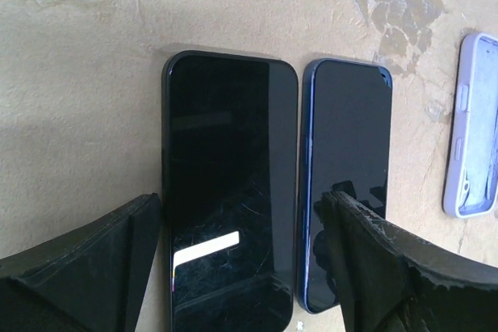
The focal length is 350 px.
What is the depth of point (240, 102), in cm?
16.4
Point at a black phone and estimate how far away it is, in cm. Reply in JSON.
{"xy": [229, 146], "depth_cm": 16.4}
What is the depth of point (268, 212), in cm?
18.0
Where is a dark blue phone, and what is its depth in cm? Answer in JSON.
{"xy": [348, 87], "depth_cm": 20.0}
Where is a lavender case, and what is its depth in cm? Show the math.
Pixel: (486, 59)
Edge pixels: (470, 216), (490, 35)
Apparent size = √((490 - 470)² + (216 - 35)²) = 182 px
Real size ≈ 15.5 cm
Depth = focal length × real size / apparent size = 350 × 15.5 / 182 = 29.8 cm
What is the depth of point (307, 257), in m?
0.193
